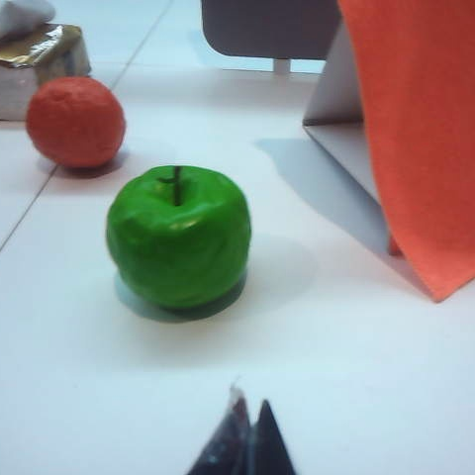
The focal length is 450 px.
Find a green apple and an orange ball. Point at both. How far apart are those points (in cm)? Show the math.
Green apple: pixel (179, 235), depth ≈ 22.7 cm
Orange ball: pixel (74, 121), depth ≈ 34.0 cm
Offset in the image plane ≈ 13.8 cm
Depth offset = 34.0 - 22.7 = 11.3 cm
Total distance = √(offset in the image plane² + depth offset²) = √(13.8² + 11.3²) = 17.8 cm
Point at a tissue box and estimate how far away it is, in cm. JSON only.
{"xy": [24, 64], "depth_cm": 41.4}
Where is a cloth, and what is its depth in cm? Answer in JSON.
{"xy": [473, 129], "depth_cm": 28.9}
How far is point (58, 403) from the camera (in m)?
0.22
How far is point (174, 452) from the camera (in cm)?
20.1
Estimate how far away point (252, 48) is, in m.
0.57
